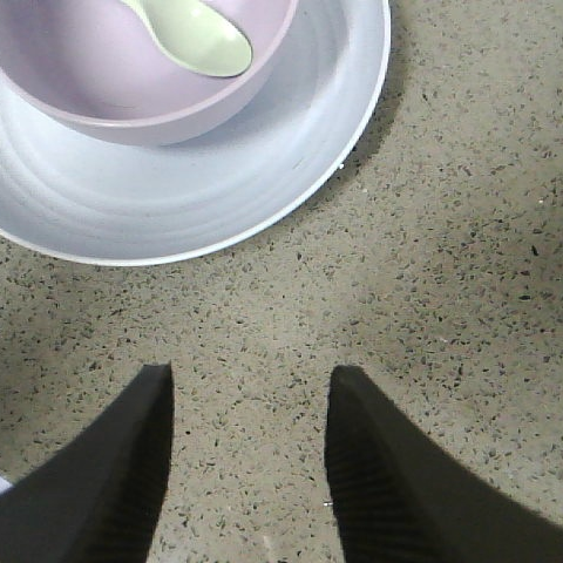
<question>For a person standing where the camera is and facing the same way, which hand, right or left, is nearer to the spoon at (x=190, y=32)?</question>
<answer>Left.</answer>
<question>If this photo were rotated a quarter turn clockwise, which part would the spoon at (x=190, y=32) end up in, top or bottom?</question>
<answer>Top.</answer>
